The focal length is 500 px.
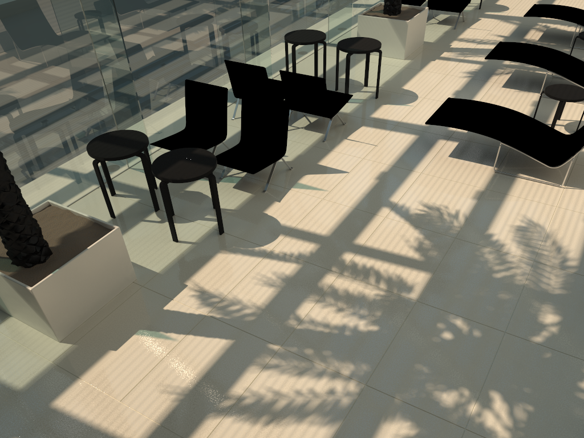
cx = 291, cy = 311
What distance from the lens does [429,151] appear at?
6790 mm

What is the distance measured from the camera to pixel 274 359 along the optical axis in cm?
427

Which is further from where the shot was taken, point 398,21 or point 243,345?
point 398,21

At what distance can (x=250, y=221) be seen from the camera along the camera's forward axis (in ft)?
18.9

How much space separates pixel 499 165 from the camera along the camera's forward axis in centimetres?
648

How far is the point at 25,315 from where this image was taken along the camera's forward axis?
14.9 ft

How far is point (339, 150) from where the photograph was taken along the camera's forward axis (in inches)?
272

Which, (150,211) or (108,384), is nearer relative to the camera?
(108,384)

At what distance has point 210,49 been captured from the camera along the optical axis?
7273 mm

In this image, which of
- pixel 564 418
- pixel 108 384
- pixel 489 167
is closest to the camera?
pixel 564 418

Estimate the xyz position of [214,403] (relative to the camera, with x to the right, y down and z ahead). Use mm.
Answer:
(-618, 735, 3976)

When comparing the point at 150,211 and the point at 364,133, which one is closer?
the point at 150,211

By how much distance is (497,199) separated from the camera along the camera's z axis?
5896mm

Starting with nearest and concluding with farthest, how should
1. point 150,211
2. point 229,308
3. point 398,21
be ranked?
point 229,308, point 150,211, point 398,21

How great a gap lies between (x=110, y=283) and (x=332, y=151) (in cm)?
366

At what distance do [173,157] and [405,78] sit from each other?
5.27 meters

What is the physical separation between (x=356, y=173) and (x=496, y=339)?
10.1ft

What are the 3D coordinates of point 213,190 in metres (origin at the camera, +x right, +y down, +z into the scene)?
(-0.82, -1.26, 5.18)

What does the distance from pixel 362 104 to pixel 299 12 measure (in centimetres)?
241

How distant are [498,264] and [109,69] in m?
4.86

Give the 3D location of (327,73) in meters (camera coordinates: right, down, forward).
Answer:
(0.63, -4.28, 8.95)

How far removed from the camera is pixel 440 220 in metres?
5.64

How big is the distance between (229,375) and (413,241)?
256cm
